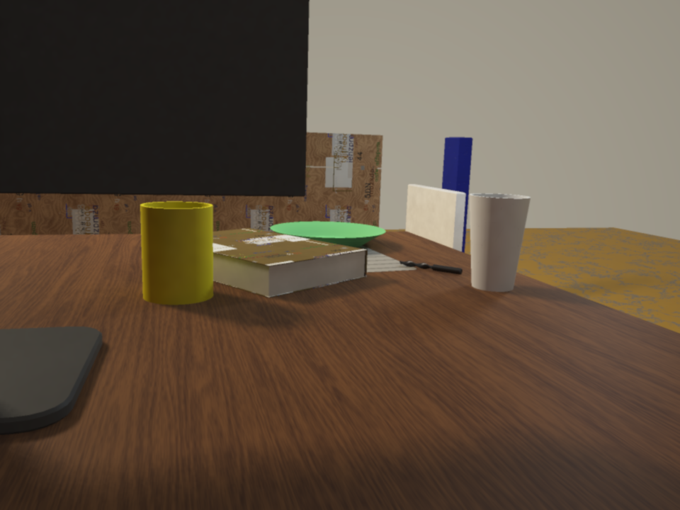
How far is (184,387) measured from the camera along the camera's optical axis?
1.284 ft

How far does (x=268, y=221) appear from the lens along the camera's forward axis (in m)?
1.29

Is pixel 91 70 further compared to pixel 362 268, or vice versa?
pixel 362 268

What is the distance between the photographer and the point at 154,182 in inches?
15.39

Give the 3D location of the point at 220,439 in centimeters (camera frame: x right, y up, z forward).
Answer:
(-6.6, -10.2, 32.4)

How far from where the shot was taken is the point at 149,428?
33.3cm

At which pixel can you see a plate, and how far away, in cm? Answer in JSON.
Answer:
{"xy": [331, 231], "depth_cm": 105.9}

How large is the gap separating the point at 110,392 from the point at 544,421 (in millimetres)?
276

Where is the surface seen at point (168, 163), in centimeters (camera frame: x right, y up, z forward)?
(-11.5, 6.1, 39.1)

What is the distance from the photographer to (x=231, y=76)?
39.0 cm

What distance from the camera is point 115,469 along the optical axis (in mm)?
291

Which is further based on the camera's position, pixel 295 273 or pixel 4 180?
pixel 295 273

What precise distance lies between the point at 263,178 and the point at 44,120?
0.466 ft

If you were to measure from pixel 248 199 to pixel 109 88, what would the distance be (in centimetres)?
89.8

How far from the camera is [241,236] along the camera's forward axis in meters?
0.81

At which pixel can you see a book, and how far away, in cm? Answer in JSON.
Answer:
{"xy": [282, 262], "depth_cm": 63.8}

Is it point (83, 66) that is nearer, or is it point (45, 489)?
point (45, 489)

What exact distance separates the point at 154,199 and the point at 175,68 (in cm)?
88.0

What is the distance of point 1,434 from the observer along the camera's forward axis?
320 millimetres
